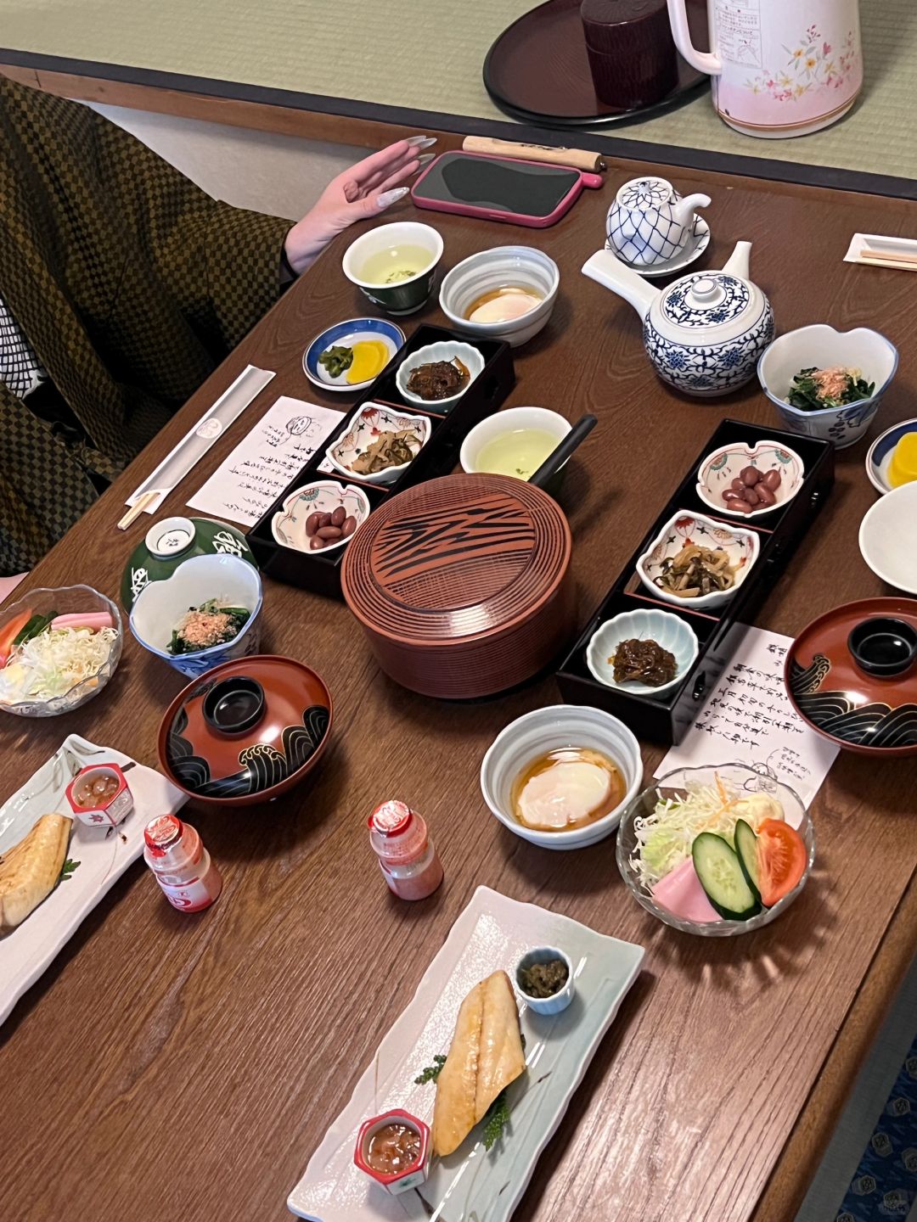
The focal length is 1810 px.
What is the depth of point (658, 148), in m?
1.666
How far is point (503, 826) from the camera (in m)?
1.185
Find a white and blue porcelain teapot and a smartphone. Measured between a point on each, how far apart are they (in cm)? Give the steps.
White and blue porcelain teapot: pixel (697, 321), depth ≈ 135.7 cm
Smartphone: pixel (502, 188), depth ≈ 162.7 cm
Gap in the image plane ≈ 21.4 cm
Depth gap = 162.7 - 135.7 = 27.0 cm
Straight-line distance = √(gap in the image plane² + depth gap²) = √(21.4² + 27.0²) = 34.5 cm
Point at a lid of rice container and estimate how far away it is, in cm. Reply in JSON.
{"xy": [456, 560], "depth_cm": 124.1}
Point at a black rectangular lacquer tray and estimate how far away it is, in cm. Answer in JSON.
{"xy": [708, 619], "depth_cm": 120.4}
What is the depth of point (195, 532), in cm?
136.7
